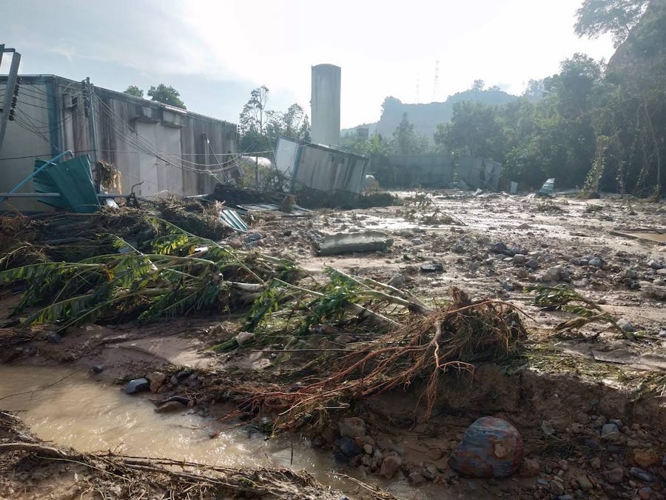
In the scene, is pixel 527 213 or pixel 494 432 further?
pixel 527 213

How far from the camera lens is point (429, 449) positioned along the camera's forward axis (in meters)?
2.39

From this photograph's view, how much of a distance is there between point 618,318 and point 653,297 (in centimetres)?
123

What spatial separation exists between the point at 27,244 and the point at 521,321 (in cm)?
532

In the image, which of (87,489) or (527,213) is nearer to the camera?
(87,489)

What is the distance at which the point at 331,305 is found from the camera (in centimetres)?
332

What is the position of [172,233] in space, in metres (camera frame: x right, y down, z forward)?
(-1.74, -0.18, 5.02)

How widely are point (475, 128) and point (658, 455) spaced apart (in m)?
30.3

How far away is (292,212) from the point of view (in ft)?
40.7

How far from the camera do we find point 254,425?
2.70 m

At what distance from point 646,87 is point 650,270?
55.6 feet

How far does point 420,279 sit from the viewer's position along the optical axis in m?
5.20

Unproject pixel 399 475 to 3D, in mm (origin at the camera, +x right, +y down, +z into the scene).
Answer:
(321, 1095, 2250)

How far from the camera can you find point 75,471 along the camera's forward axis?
2250 mm

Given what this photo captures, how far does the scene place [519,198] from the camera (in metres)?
19.0

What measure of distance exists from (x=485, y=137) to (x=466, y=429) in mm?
30166

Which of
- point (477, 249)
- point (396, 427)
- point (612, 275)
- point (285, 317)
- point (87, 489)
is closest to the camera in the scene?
point (87, 489)

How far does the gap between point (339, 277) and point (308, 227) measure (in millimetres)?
5854

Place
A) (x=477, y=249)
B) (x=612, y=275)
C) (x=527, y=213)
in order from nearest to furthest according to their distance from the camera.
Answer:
(x=612, y=275)
(x=477, y=249)
(x=527, y=213)

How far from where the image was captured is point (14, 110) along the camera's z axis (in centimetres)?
837

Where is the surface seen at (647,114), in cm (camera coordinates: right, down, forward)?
(1209, -520, 1780)

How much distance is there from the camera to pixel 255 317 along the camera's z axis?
369cm

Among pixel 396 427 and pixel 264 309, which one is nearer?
pixel 396 427
